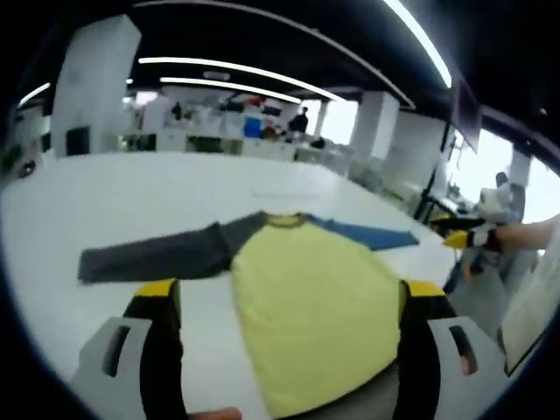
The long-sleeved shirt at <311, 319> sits 24 centimetres from the camera.
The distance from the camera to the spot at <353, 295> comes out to 30 centimetres.
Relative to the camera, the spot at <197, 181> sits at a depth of 61 centimetres.
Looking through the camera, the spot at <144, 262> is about 24 centimetres away.
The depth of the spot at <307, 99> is 686 centimetres.
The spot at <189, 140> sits 223 centimetres from the camera.
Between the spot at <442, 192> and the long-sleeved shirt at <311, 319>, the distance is 112 centimetres.
